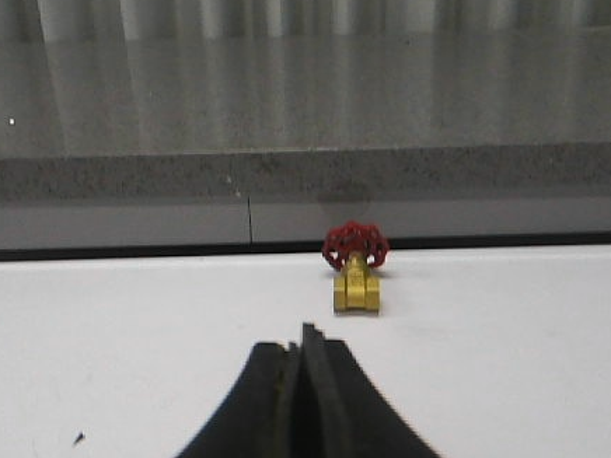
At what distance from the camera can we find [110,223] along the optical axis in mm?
595

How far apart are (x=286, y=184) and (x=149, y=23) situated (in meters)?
0.60

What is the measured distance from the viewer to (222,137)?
591 millimetres

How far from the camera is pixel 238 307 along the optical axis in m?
0.52

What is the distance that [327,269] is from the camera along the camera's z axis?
1.854 feet

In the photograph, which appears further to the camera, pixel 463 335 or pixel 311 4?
pixel 311 4

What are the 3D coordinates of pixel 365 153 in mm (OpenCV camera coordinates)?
(49, -62, 560)

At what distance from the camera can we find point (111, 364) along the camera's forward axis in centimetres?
45.6

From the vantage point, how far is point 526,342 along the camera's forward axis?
46.1cm

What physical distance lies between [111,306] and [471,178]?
30.6cm

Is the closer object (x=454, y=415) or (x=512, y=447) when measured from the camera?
(x=512, y=447)

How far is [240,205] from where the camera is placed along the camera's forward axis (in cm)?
58.6

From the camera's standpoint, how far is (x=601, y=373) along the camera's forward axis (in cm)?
42.7

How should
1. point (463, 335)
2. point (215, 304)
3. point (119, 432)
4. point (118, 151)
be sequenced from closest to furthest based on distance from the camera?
point (119, 432), point (463, 335), point (215, 304), point (118, 151)

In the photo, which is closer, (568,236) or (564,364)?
(564,364)

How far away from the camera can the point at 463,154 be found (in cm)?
55.9

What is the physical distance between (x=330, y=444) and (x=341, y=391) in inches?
0.59

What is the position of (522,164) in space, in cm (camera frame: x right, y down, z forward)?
(17.6, -5.2, 56.3)

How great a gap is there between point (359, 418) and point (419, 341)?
0.38 m

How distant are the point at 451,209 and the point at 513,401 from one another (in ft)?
0.71

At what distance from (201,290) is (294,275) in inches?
3.03

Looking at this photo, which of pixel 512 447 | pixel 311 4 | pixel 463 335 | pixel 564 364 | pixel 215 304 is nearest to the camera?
pixel 512 447

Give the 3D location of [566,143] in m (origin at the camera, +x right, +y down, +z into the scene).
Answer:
(0.207, -0.068, 0.551)
